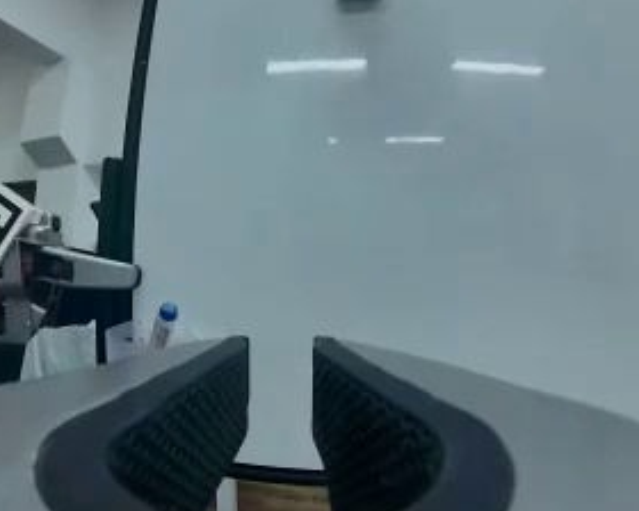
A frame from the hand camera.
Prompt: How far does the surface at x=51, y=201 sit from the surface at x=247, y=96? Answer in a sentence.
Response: In the real scene, the surface at x=247, y=96 and the surface at x=51, y=201 are separated by 215.4cm, point to point.

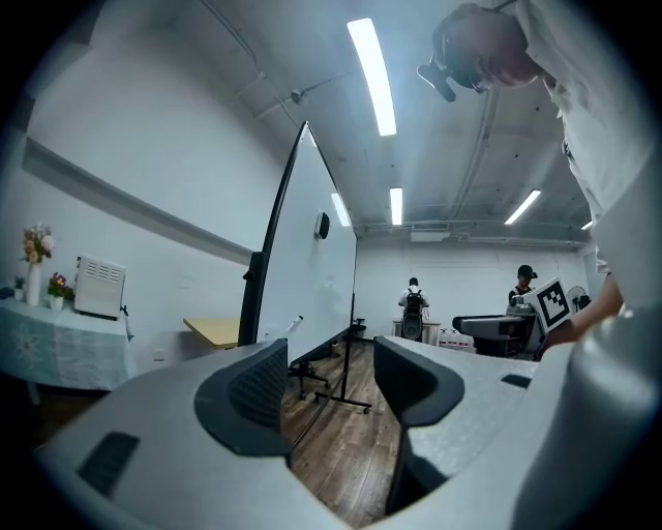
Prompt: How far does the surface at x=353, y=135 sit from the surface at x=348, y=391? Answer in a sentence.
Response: In the real scene, the surface at x=348, y=391 and the surface at x=353, y=135 are separated by 346.3cm, point to point.

